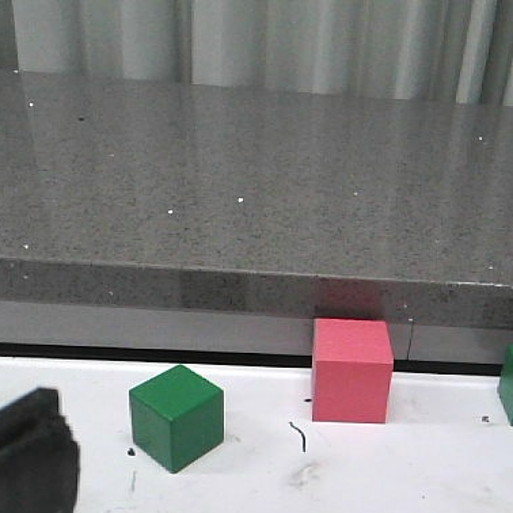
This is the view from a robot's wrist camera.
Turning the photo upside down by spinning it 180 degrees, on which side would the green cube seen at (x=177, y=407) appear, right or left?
right
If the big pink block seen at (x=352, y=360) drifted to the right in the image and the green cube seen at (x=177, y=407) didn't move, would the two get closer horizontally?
no
